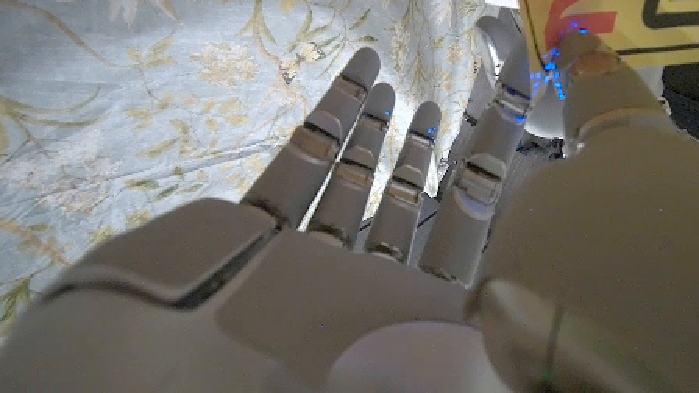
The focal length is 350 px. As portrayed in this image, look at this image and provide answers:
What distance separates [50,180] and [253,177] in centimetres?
28.1

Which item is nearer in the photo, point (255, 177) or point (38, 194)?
point (38, 194)

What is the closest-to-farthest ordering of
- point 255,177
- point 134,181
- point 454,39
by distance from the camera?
point 134,181
point 255,177
point 454,39

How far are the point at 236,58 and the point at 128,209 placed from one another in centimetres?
27.7

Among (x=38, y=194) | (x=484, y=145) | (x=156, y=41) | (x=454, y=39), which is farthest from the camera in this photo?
(x=454, y=39)

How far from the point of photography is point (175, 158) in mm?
592

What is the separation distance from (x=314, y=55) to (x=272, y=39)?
0.274 feet

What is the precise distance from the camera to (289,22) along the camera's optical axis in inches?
21.10

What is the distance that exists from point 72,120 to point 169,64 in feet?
0.40

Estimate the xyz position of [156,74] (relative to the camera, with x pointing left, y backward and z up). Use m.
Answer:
(0.242, -0.486, 0.148)

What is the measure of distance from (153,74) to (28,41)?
0.365 feet

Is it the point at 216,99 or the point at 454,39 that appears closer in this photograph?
the point at 216,99

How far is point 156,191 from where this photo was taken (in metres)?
0.61

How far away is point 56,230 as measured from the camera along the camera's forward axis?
0.56 m

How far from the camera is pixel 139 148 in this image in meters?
0.55

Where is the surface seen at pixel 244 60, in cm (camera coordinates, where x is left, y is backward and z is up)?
(15.2, -54.1, 19.0)

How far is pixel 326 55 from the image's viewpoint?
615 millimetres

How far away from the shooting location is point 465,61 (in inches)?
38.90

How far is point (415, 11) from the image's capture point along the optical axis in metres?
0.71

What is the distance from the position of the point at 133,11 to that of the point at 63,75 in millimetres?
98

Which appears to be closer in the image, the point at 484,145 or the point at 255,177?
the point at 484,145

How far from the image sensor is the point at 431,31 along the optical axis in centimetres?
81.5

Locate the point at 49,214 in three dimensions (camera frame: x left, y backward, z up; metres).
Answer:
(0.389, -0.535, -0.019)
